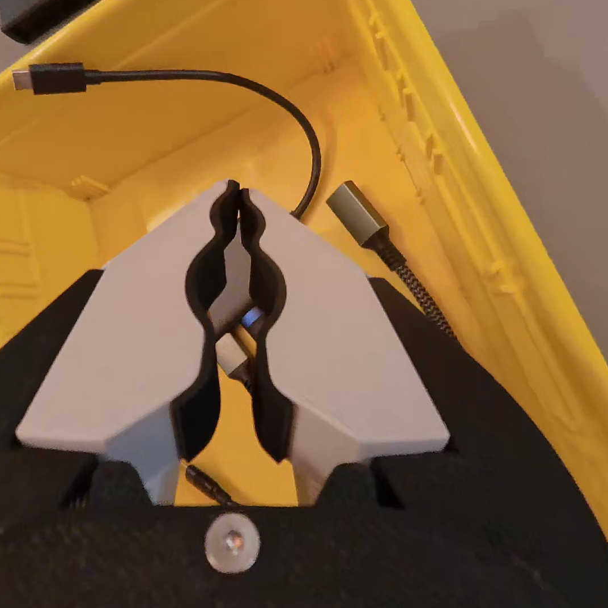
pixel (371, 398) vs pixel (428, 289) nearer = Pixel (371, 398).
range to pixel (101, 382) = 7 centimeters.
deeper object, pixel (270, 481) vs pixel (354, 327) = Pixel (270, 481).
pixel (545, 114) observed depth = 21 centimeters.
pixel (522, 365) camera range = 17 centimeters.
Euclidean distance pixel (522, 365) to pixel (354, 327) = 10 centimeters.
d(pixel (270, 481), pixel (101, 382)) = 19 centimeters.
